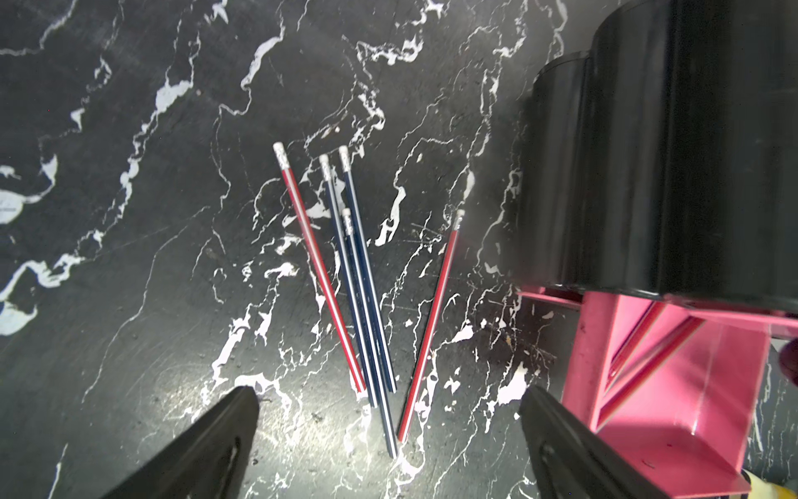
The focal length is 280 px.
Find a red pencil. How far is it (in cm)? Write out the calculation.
Position in the image: (289, 179)
Edges: (276, 142), (361, 391)
Size in pixels = √((361 − 276)² + (391 − 142)²) = 263 px
Actual size ≈ 18.7 cm
Depth = focal length × actual size / size in pixels = 280 × 18.7 / 263 = 19.9 cm
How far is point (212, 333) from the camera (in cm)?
19.1
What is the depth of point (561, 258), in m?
0.21
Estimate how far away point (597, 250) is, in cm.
18.1
